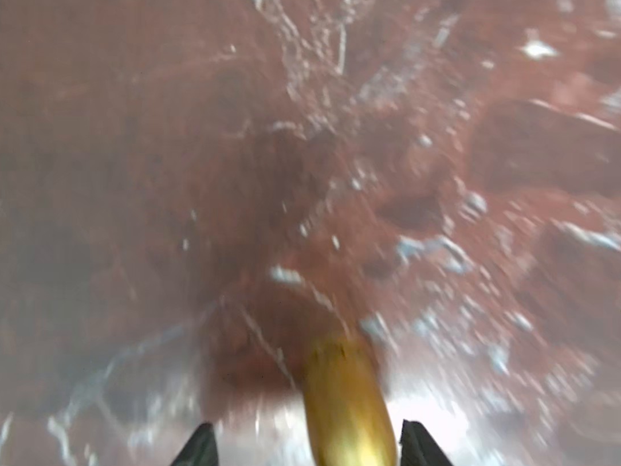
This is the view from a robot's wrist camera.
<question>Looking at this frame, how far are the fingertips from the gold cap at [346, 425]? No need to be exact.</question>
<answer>1 inch</answer>
